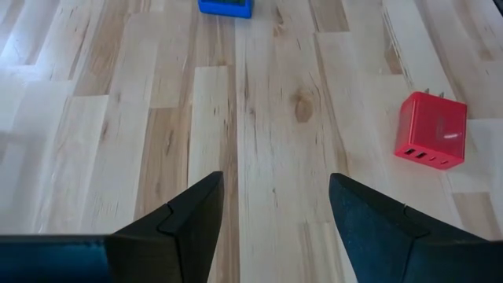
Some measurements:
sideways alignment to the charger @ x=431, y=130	right by 140mm
